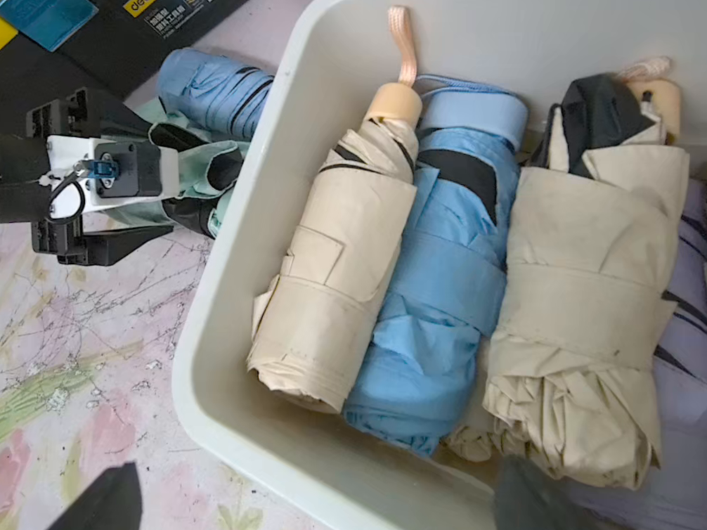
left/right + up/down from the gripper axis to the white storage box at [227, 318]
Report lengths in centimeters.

Left: 4.1 cm / down: 4.9 cm

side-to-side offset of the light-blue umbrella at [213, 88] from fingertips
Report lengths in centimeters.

Left: 9.3 cm

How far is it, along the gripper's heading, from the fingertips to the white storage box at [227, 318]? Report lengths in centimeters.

11.6 cm

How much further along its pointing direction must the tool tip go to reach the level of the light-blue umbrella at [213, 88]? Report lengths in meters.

0.368 m

